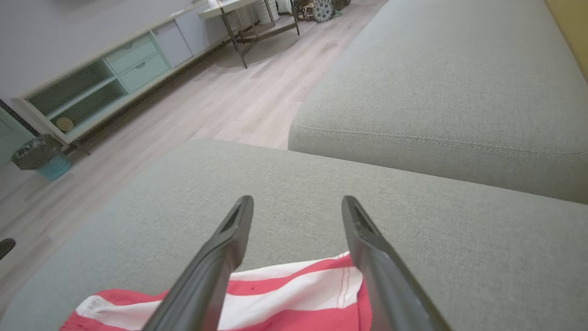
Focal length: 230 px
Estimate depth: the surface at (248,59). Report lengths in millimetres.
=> 2076 mm from the camera.
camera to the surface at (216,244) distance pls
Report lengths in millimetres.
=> Somewhere near 82 mm.
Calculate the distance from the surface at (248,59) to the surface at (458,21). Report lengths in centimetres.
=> Best guess: 185.6 cm.
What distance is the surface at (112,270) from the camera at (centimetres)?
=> Depth: 31.4 cm.
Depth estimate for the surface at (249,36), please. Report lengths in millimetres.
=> Somewhere near 2470 mm.
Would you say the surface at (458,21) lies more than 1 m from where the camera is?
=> nope
